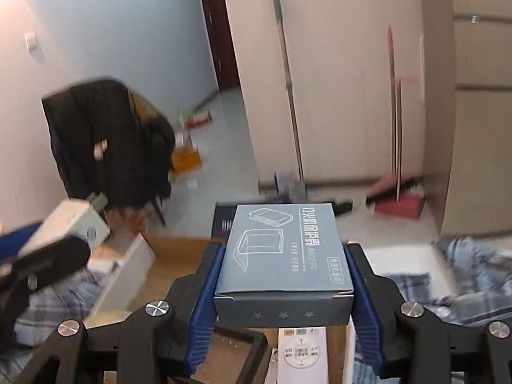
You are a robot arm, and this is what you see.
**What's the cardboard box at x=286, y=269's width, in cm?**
about 4.4 cm

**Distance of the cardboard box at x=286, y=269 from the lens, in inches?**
about 4.1 in

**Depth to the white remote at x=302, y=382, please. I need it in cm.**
about 19.5 cm

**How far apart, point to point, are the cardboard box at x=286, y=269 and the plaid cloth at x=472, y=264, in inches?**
about 10.1 in

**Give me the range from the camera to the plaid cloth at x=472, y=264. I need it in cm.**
about 26.0 cm

